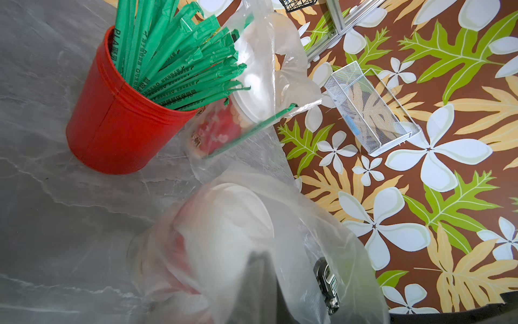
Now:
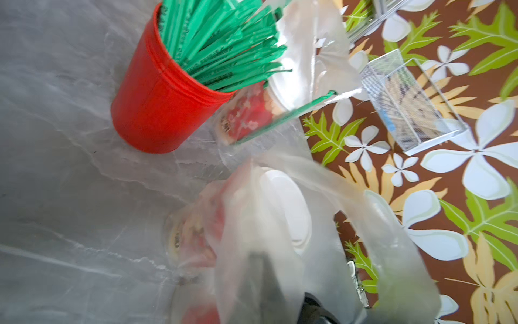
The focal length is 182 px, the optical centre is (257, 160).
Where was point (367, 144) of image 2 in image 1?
[337, 148]
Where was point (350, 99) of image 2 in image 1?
[319, 106]
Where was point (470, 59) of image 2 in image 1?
[417, 69]
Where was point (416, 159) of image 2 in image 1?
[380, 159]
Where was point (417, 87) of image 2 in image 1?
[376, 94]
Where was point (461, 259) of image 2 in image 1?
[426, 248]
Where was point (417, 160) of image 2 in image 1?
[382, 160]
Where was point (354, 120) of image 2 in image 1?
[324, 126]
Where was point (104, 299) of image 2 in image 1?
out of view
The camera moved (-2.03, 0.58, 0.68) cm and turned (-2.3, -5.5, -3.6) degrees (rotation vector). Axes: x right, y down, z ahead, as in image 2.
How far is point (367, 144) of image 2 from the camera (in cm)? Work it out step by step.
Match in image 1: (337, 148)
Lens distortion: small
Without the rotation = (337, 148) rotated by (2.3, 5.5, 3.6) degrees = (360, 146)
Shift in x = 360 − 367 = -7 px, too small to triangulate
Depth by eye ≈ 65.8 cm
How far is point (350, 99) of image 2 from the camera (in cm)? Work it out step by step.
Match in image 1: (319, 106)
Lens distortion: small
Without the rotation = (319, 106) rotated by (2.3, 5.5, 3.6) degrees = (344, 100)
Shift in x = 344 − 350 = -6 px, too small to triangulate
Depth by eye ≈ 70.2 cm
